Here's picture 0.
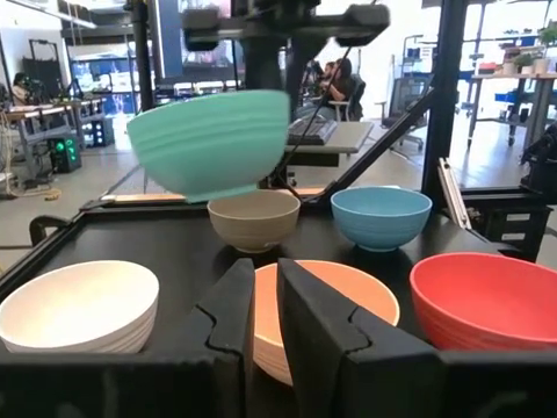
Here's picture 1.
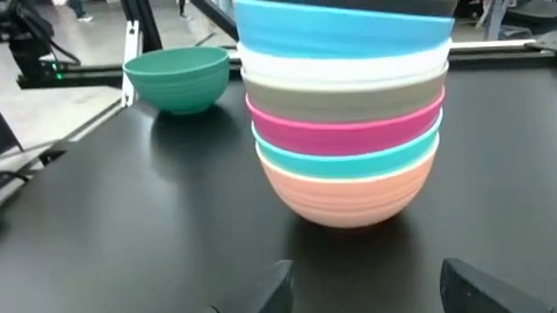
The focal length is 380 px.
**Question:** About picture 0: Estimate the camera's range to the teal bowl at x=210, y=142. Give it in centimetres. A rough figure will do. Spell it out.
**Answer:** twenty-nine centimetres

